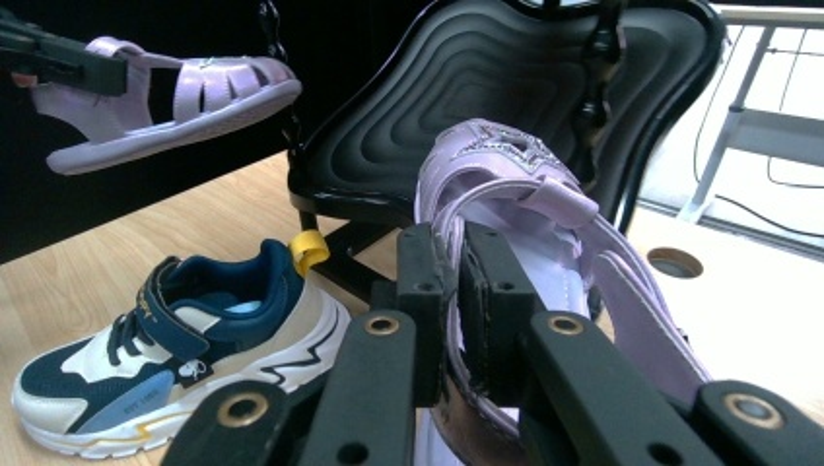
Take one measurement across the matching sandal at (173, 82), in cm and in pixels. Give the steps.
Actual size ≈ 13.7 cm
Opposite edges: (55, 116), (266, 57)
Size in pixels = √((266 - 55)² + (116 - 57)²) = 219 px
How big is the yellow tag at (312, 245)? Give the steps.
Actual size ≈ 2.7 cm
Opposite edges: (293, 261), (324, 236)
Size in pixels = √((324 - 293)² + (261 - 236)²) = 40 px
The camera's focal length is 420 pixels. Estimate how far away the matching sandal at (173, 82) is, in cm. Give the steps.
Depth = focal length × actual size / size in pixels = 420 × 13.7 / 219 = 26.3 cm
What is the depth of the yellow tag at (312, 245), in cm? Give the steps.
Depth = focal length × actual size / size in pixels = 420 × 2.7 / 40 = 28.4 cm
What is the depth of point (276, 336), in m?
0.29
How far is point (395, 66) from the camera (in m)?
0.42
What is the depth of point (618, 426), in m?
0.05
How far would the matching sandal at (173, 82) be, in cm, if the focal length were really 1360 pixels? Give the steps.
Depth = focal length × actual size / size in pixels = 1360 × 13.7 / 219 = 85.1 cm
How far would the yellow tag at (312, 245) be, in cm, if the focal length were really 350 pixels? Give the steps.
Depth = focal length × actual size / size in pixels = 350 × 2.7 / 40 = 23.6 cm
